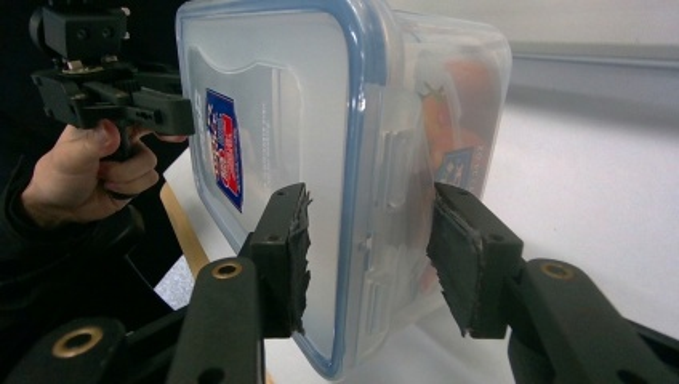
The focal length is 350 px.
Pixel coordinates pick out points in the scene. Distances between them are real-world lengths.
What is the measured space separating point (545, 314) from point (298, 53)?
0.097 m

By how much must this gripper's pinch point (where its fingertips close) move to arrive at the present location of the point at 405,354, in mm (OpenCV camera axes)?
(25, 77, 65)

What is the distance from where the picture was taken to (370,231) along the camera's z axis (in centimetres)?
9.0

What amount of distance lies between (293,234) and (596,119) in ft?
0.635

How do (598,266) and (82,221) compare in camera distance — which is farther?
(82,221)

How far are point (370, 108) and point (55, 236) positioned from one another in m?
0.368

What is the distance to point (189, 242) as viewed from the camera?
349mm

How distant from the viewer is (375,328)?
0.358 feet

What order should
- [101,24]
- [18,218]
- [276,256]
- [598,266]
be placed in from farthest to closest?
[18,218] > [101,24] > [598,266] > [276,256]

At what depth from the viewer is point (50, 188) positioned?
281 millimetres

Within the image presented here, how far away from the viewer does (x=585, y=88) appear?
20.2 cm

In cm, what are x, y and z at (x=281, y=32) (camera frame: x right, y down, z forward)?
(-2.0, -5.6, 12.1)

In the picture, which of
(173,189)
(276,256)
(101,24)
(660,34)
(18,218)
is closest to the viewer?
(276,256)

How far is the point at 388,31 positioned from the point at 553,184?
0.494ft

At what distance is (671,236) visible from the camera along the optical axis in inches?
5.67

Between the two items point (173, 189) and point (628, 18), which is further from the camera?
point (173, 189)

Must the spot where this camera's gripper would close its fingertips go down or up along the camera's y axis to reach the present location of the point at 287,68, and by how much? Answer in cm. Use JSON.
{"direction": "up", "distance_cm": 5.1}

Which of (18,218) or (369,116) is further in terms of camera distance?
(18,218)

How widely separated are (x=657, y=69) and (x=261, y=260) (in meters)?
0.231

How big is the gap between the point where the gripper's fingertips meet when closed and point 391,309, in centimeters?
3.4

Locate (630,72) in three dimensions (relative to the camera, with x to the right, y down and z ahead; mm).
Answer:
(162, -66, 192)

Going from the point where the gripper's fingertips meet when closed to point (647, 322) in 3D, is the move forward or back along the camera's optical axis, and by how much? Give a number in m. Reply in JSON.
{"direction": "forward", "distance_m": 0.021}

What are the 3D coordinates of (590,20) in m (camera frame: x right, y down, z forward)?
(0.152, -0.104, 0.210)

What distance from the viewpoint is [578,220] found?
0.166 metres

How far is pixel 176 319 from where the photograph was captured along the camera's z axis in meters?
0.065

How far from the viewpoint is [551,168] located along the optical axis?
187mm

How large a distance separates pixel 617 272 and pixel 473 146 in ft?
0.311
